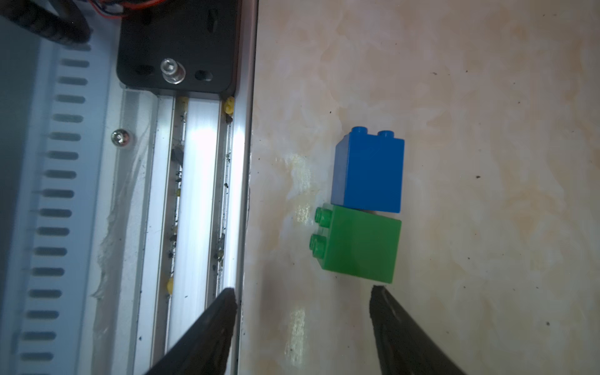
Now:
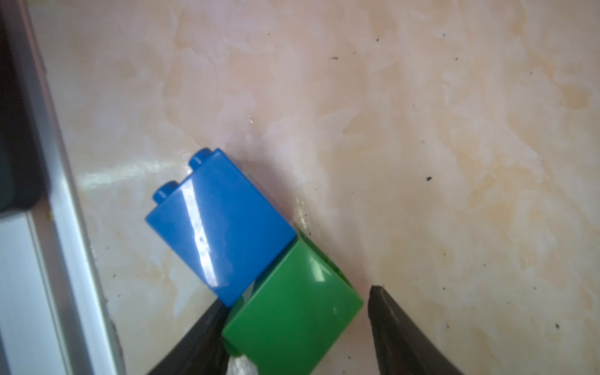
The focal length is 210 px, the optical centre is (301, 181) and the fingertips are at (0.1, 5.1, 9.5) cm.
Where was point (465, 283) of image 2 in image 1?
[485, 261]
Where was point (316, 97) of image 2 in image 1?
[415, 94]
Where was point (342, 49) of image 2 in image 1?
[441, 69]
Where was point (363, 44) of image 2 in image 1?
[455, 70]
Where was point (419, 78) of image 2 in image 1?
[488, 106]
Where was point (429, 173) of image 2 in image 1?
[479, 174]
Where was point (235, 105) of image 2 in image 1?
[362, 81]
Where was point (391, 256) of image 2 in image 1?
[436, 219]
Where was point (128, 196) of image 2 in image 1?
[281, 114]
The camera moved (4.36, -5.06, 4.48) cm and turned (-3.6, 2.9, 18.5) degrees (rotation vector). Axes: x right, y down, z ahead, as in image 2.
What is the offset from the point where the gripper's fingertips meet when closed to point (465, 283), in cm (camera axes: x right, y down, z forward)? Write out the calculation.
Match in image 1: (485, 261)
Lens distortion: small
Corrected for the turn = (485, 261) rotated by (3.6, -2.9, -18.5) degrees = (478, 187)
Shift in y = 187 - 283 = -96 px
Pixels from centre = 187 - 181 = 6 px
Depth = (focal length × move down - pixels from centre × move ahead) / shift = (210 × (-5.06) - 6 × 4.48) / (-96) = (-1062.6 - 26.88) / (-96) = -1089.48 / (-96) = 11.3 cm
Right of the camera ≈ 8.8 cm
Down from the camera ≈ 5.2 cm
From the fingertips = (right, down, depth) - fingertips = (8.8, 5.2, 11.3) - (0.1, 5.1, 9.5) = (8.7, 0.1, 1.8) cm
Between the fingers? no
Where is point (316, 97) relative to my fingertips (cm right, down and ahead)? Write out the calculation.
Match in image 1: (415, 94)
Lens distortion: small
Corrected for the turn = (415, 94) rotated by (3.6, -2.9, -18.5) degrees = (370, 50)
Shift in x = 370 - 316 = 54 px
Pixels from centre = 370 - 301 = 69 px
Depth = (focal length × move right - pixels from centre × move ahead) / shift = (210 × 4.36 - 69 × 4.48) / 54 = (915.6 - 309.12) / 54 = 606.48 / 54 = 11.2 cm
Right of the camera ≈ 0.8 cm
Down from the camera ≈ -4.1 cm
From the fingertips = (right, down, depth) - fingertips = (0.8, -4.1, 11.2) - (0.1, 5.1, 9.5) = (0.7, -9.2, 1.7) cm
Between the fingers? no
